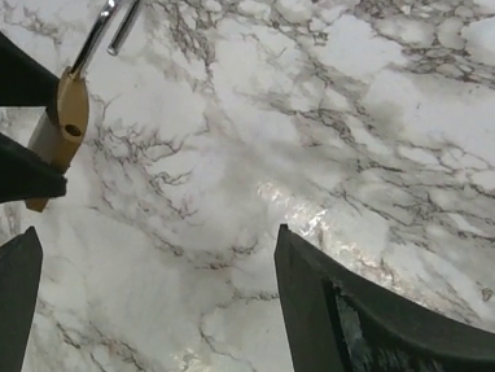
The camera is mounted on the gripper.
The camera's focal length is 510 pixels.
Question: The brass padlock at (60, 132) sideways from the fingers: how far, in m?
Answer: left 0.048 m

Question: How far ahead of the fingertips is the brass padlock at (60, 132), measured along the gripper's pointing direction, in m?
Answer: ~0.089 m

